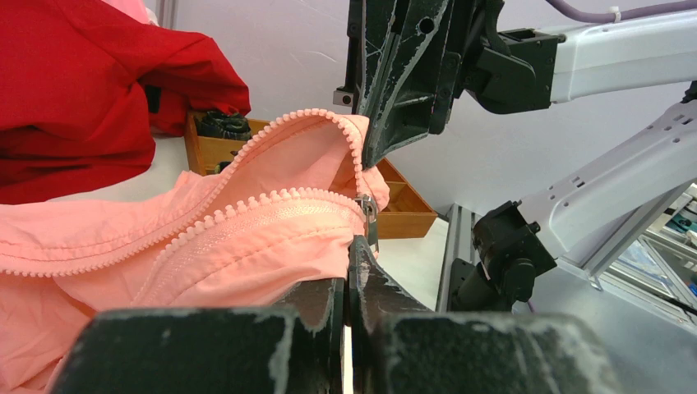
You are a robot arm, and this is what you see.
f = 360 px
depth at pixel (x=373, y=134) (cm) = 17.1
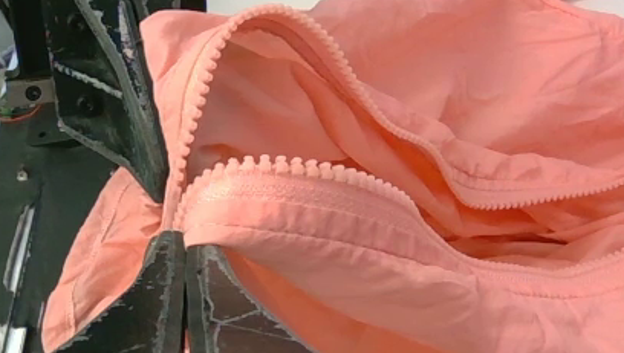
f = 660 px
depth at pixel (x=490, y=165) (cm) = 35.0
